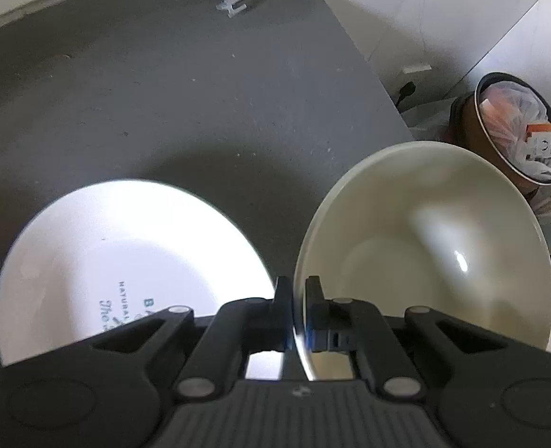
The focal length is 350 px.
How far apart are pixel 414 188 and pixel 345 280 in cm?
5.6

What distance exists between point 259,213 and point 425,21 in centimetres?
44.3

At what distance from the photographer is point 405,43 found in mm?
493

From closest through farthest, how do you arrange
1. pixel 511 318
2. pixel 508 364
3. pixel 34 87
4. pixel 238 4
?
pixel 508 364 < pixel 511 318 < pixel 34 87 < pixel 238 4

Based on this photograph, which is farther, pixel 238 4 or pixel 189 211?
pixel 238 4

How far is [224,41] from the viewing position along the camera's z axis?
0.864ft

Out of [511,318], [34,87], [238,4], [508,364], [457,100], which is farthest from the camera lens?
[457,100]

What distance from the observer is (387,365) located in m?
0.067

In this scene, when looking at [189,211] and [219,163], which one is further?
[219,163]

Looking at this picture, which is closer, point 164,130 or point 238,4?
point 164,130

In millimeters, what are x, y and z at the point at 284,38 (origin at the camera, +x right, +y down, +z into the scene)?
(6, -160, 276)

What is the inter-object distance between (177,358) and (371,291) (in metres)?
0.120

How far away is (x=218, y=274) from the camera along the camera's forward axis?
0.649 feet

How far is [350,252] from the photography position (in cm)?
17.0

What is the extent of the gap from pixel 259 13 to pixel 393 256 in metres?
0.243

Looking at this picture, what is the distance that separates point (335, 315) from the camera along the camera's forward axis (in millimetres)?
101

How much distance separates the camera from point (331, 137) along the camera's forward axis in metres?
0.257

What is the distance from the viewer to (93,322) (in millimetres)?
186

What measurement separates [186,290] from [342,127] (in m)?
0.165

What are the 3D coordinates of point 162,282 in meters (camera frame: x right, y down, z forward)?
(-0.067, 0.035, 0.200)

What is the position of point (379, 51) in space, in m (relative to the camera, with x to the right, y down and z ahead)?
(0.163, -0.272, 0.495)

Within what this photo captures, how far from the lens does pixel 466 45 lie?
1.853 ft

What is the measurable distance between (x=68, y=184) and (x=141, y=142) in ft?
0.197
